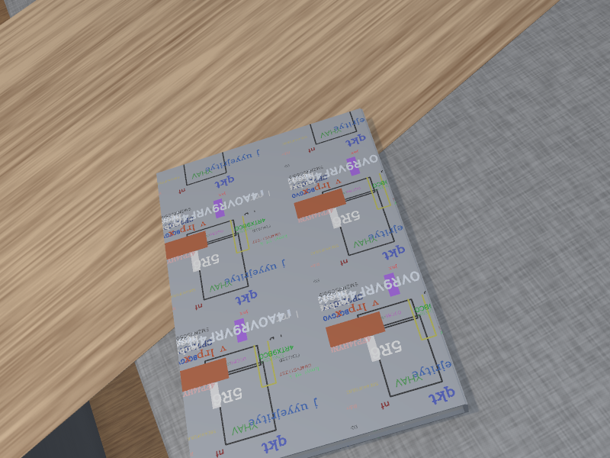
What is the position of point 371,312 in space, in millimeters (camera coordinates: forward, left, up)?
(397, -36, -45)

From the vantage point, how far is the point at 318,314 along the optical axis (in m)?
0.40

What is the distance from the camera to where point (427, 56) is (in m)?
0.51

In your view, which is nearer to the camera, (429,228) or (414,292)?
(414,292)

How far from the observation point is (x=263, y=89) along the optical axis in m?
0.52

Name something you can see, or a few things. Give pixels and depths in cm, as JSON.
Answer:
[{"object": "book", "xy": [299, 298], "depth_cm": 41.2}]

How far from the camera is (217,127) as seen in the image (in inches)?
20.24

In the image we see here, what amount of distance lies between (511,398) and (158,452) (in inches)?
39.68

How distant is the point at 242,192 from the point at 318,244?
6.5 cm

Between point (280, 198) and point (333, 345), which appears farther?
point (280, 198)

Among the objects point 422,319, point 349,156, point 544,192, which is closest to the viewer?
point 422,319

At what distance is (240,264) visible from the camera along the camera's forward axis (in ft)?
1.42

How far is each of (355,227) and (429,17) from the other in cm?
18.7

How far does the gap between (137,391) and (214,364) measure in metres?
0.99

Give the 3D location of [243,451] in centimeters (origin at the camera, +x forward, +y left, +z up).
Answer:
(37.2, 3.1, -11.1)

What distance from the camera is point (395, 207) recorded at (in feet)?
1.41

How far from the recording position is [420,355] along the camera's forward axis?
14.89 inches

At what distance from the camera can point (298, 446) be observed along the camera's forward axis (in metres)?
0.37
